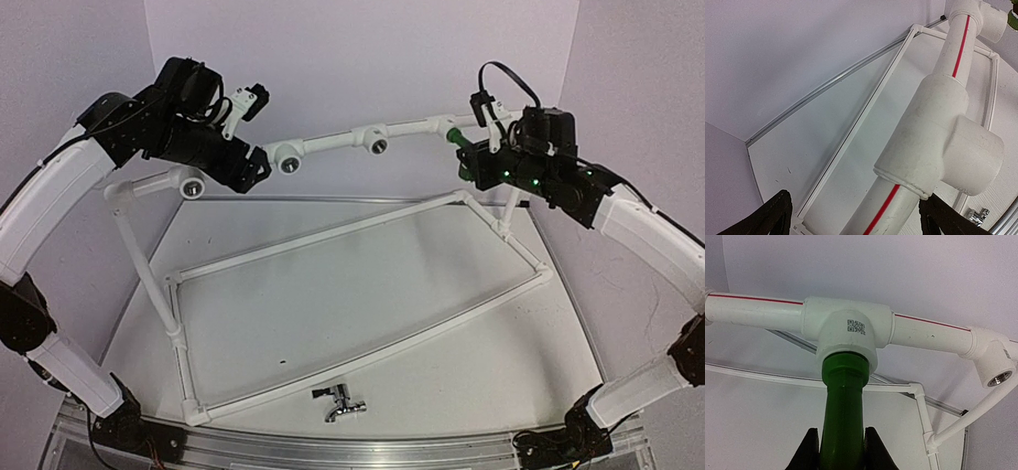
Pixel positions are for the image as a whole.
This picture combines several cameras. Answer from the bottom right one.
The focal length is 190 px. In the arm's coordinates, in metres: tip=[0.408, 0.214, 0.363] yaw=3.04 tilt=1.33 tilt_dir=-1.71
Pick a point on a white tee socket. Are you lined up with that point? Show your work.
White tee socket: pixel (847, 327)
Spot straight below the gripper: (846, 434)
Error right in the picture ≈ -0.003 m
Error up in the picture ≈ 0.053 m
Picture right, in the arm's axes = (cos(yaw), sin(yaw)) = (cos(3.04), sin(3.04)) = (-0.995, 0.101)
Picture up, in the arm's axes = (-sin(yaw), cos(yaw)) = (-0.101, -0.995)
Move = error right × picture right + error up × picture up = -0.003 × (-0.995, 0.101) + 0.053 × (-0.101, -0.995) = (-0.002, -0.053) m
Target = tip + move = (0.408, 0.214) + (-0.002, -0.053) = (0.406, 0.161) m
Distance to move = √((-0.002)² + (-0.053)²) = 0.053 m
Lined up (within 0.02 m)? 0.053 ≥ 0.02, so no
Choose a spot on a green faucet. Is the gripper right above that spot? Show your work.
Green faucet: pixel (843, 400)
Spot straight below the gripper: (846, 434)
Error right in the picture ≈ -0.005 m
Error up in the picture ≈ 0.010 m
Picture right, in the arm's axes = (cos(yaw), sin(yaw)) = (cos(3.04), sin(3.04)) = (-0.995, 0.101)
Picture up, in the arm's axes = (-sin(yaw), cos(yaw)) = (-0.101, -0.995)
Move = error right × picture right + error up × picture up = -0.005 × (-0.995, 0.101) + 0.010 × (-0.101, -0.995) = (0.004, -0.010) m
Target = tip + move = (0.408, 0.214) + (0.004, -0.010) = (0.412, 0.204) m
Distance to move = √(0.004² + (-0.010)²) = 0.011 m
Lined up (within 0.02 m)? 0.011 < 0.02, so yes
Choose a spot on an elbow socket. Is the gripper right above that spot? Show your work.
Elbow socket: pixel (999, 373)
Spot straight below the gripper: (846, 434)
Error right in the picture ≈ 0.137 m
Error up in the picture ≈ 0.035 m
Picture right, in the arm's axes = (cos(yaw), sin(yaw)) = (cos(3.04), sin(3.04)) = (-0.995, 0.101)
Picture up, in the arm's axes = (-sin(yaw), cos(yaw)) = (-0.101, -0.995)
Move = error right × picture right + error up × picture up = 0.137 × (-0.995, 0.101) + 0.035 × (-0.101, -0.995) = (-0.140, -0.021) m
Target = tip + move = (0.408, 0.214) + (-0.140, -0.021) = (0.268, 0.193) m
Distance to move = √((-0.140)² + (-0.021)²) = 0.142 m
Lined up (within 0.02 m)? 0.142 ≥ 0.02, so no
